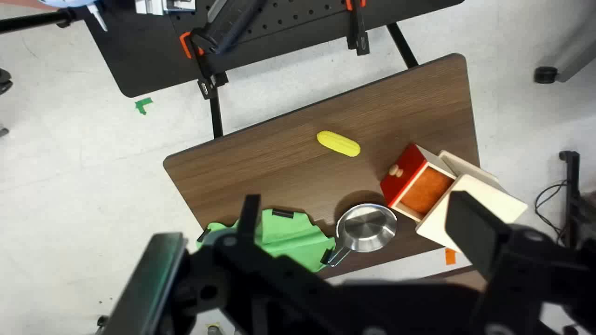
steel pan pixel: (367, 228)
